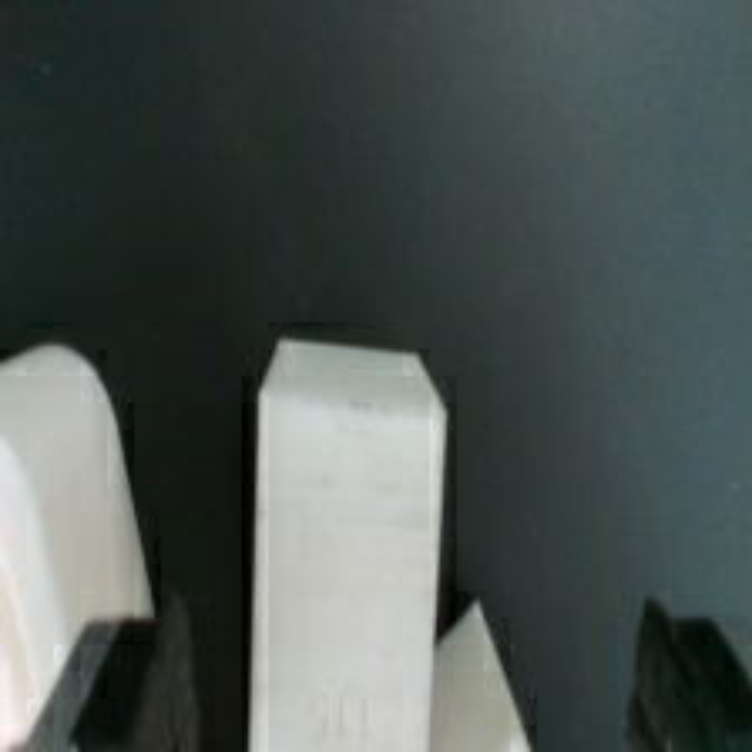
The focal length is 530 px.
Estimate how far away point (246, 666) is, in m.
0.122
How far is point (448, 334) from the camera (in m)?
0.118
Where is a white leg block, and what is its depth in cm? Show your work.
Location: (350, 441)
Edge pixels: (258, 546), (436, 552)
Apparent span = sqrt((436 - 258)^2 + (552 - 546)^2) = 178 px
True span ≈ 3.0 cm
Distance from the camera = focal length * true span / apparent span = 530 * 3.0 / 178 = 8.9 cm
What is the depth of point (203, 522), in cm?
11.8
